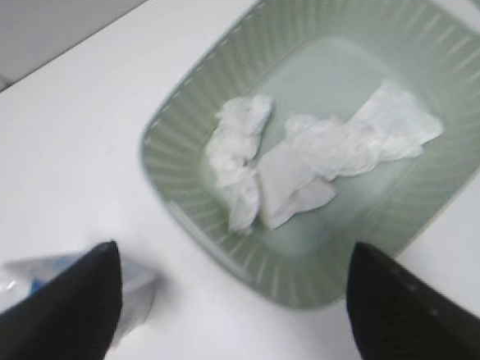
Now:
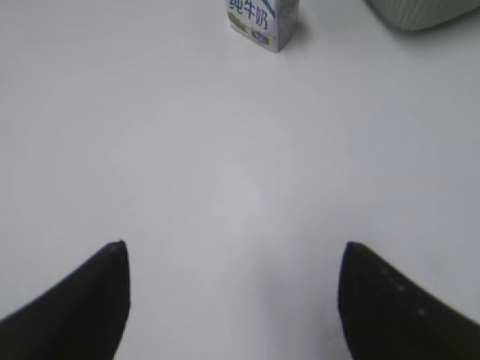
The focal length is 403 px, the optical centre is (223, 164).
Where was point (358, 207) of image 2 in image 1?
out of view
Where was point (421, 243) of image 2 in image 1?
out of view
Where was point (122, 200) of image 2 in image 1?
out of view
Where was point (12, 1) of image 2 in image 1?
out of view
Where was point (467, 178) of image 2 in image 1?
out of view
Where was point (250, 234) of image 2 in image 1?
out of view
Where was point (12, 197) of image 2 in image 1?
out of view
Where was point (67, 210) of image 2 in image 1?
out of view
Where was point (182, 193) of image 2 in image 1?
out of view
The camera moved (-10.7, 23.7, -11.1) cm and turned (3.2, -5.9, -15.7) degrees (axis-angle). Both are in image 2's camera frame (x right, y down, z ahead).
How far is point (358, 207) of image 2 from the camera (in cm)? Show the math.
In image 1: out of view, so can't triangulate
Estimated depth ≈ 37.2 cm
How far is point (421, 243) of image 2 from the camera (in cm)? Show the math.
In image 1: out of view, so can't triangulate
Estimated depth ≈ 35.8 cm
